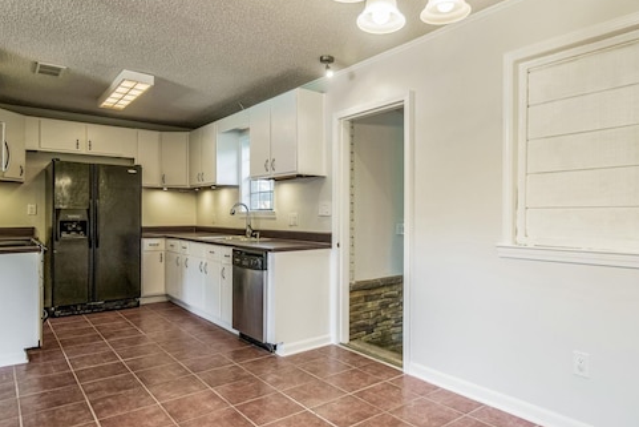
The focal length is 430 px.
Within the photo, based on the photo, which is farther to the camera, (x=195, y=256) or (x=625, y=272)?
(x=195, y=256)

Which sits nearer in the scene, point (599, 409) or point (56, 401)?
point (599, 409)

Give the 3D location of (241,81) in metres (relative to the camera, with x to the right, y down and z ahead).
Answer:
(-0.72, -1.23, 4.14)

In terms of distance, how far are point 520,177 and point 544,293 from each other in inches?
26.3

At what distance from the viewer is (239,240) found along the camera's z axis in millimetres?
4752

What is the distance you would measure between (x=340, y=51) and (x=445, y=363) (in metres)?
2.41

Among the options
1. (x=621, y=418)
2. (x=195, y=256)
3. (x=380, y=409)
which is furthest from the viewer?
(x=195, y=256)

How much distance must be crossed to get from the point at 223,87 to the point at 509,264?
3.18 metres

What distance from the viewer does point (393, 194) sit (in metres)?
4.25

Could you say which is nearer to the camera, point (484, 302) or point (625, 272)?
point (625, 272)

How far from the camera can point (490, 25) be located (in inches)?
100

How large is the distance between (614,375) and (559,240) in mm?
719

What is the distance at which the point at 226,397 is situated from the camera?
2.74 m

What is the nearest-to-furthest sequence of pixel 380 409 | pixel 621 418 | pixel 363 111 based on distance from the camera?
1. pixel 621 418
2. pixel 380 409
3. pixel 363 111

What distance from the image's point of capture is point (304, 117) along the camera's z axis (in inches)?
153

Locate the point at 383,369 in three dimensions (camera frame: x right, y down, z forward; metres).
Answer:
(0.48, 1.16, 3.15)

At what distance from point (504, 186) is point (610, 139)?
1.93 feet

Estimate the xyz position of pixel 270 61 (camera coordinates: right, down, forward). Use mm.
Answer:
(-389, -1237, 3588)

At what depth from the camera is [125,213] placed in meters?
5.31

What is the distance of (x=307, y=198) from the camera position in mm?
4229

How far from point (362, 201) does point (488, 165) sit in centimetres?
161

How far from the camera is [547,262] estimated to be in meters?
2.23

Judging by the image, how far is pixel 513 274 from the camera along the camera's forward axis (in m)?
2.39
